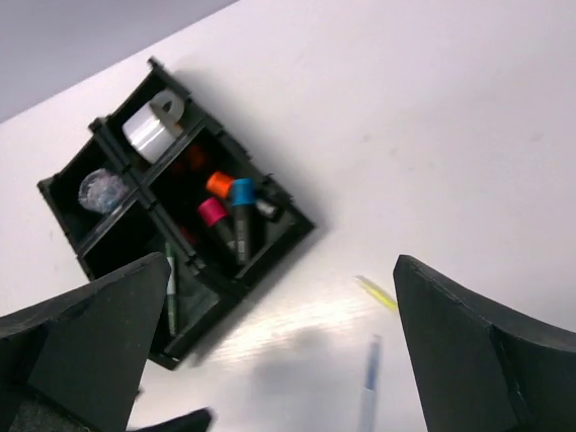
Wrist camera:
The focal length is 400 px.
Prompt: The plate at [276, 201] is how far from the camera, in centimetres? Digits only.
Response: no plate visible

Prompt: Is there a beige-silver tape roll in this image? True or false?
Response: true

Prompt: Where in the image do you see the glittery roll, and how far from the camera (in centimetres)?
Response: [101, 188], 54.3 cm

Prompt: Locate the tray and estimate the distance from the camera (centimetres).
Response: [285, 239], 43.9 cm

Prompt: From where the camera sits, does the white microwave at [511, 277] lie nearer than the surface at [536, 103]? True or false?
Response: not visible

